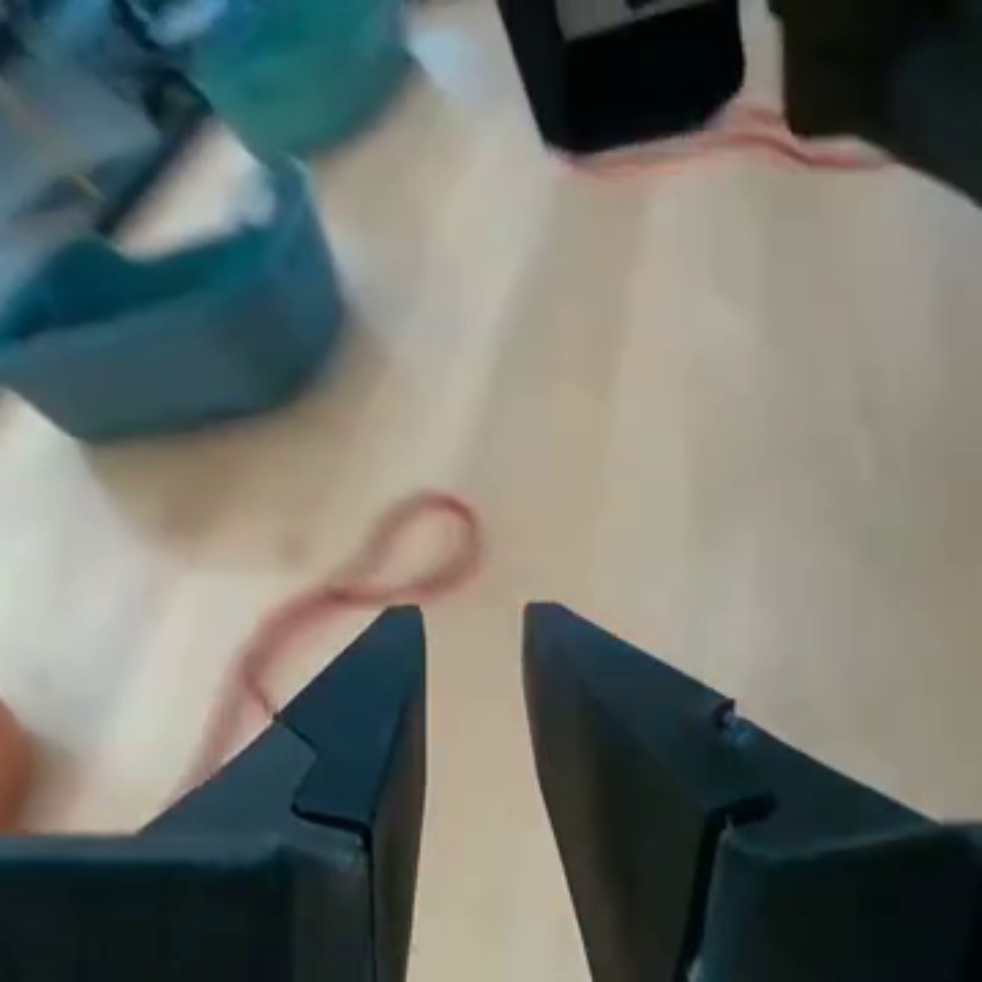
hand lateral shift for the blue basket at (173, 342)	3.5 in to the left
the blue basket at (173, 342) camera distance	13.1 in
